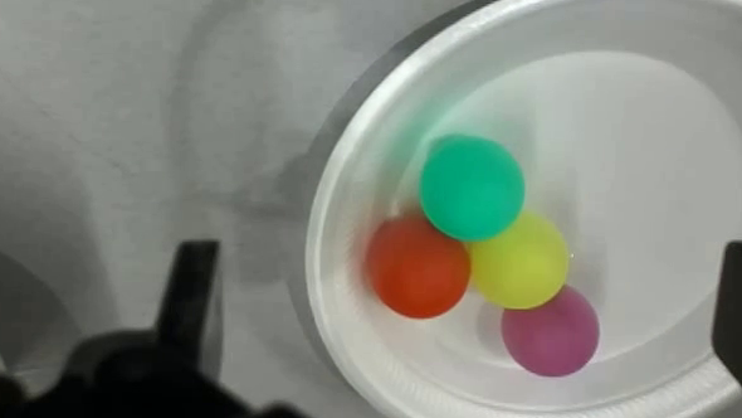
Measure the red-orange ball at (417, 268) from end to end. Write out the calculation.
Real size ≈ 4.1 cm
Edge pixels: (372, 236), (458, 298)
Apparent size = √((458 − 372)² + (298 − 236)²) = 106 px
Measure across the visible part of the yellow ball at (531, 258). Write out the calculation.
Real size ≈ 3.9 cm
Edge pixels: (478, 290), (563, 239)
Apparent size = √((563 − 478)² + (290 − 239)²) = 99 px
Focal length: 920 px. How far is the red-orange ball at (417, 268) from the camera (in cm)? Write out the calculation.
Depth = focal length × real size / apparent size = 920 × 4.1 / 106 = 35.6 cm
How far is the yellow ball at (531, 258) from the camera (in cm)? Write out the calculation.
Depth = focal length × real size / apparent size = 920 × 3.9 / 99 = 36.2 cm
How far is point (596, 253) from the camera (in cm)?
39.9
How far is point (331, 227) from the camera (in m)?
0.355
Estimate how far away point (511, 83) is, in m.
0.357
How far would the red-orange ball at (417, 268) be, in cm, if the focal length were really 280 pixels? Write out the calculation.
Depth = focal length × real size / apparent size = 280 × 4.1 / 106 = 10.8 cm
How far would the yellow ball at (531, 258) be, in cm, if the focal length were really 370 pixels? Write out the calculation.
Depth = focal length × real size / apparent size = 370 × 3.9 / 99 = 14.6 cm
